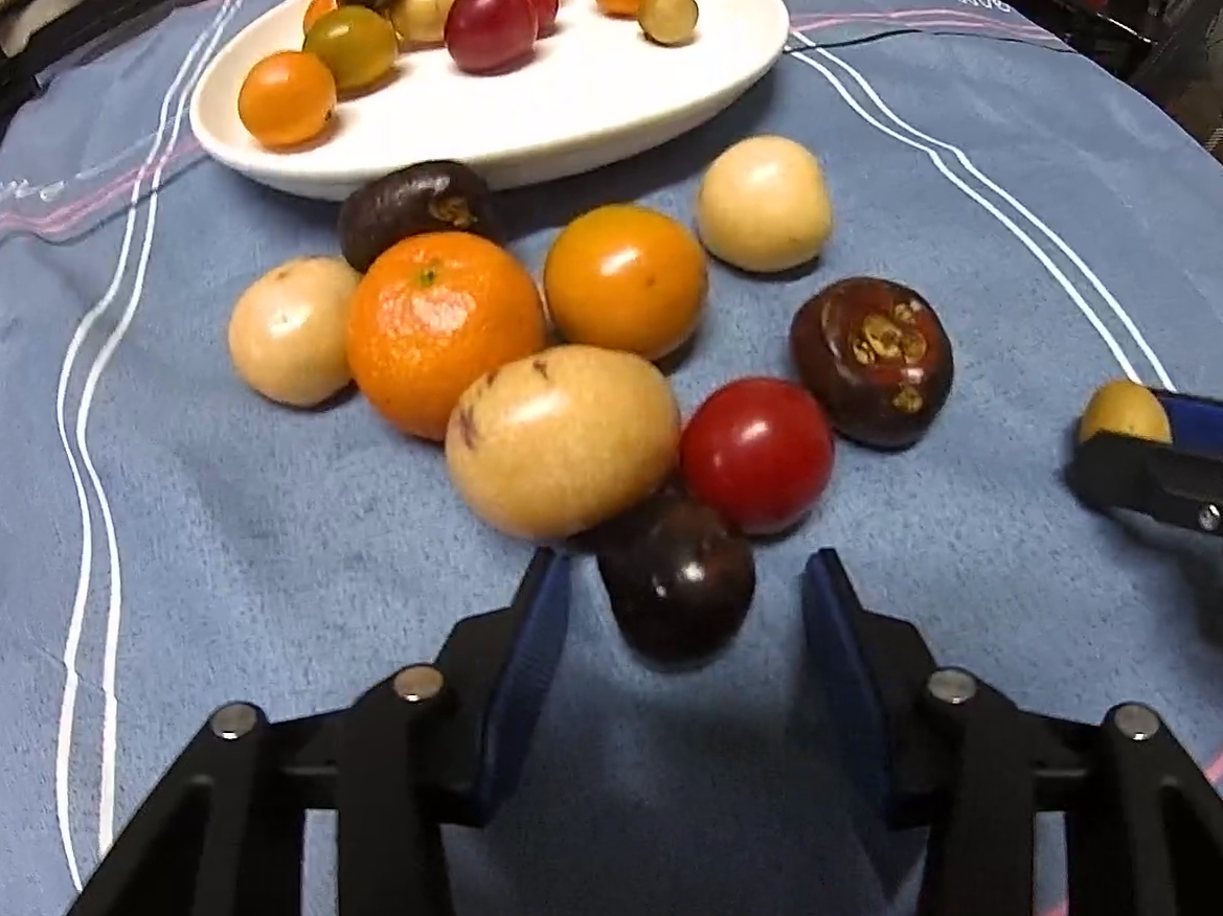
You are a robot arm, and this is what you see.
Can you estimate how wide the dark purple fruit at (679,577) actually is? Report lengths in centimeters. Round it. Approximately 3 centimeters.
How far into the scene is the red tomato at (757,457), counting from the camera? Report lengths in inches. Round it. Approximately 5 inches.
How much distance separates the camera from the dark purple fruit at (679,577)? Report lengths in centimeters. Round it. Approximately 10 centimeters.
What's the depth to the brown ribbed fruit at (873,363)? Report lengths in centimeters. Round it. Approximately 14 centimeters.
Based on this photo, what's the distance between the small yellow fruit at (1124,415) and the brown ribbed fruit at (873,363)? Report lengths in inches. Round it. Approximately 3 inches.
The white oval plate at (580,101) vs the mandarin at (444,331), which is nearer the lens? The mandarin.
